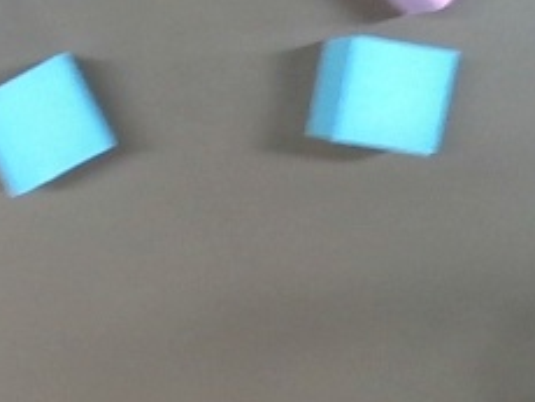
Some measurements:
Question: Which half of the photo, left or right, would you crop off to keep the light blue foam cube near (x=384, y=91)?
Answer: left

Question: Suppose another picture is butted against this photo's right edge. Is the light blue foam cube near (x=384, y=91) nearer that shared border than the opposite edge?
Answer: yes

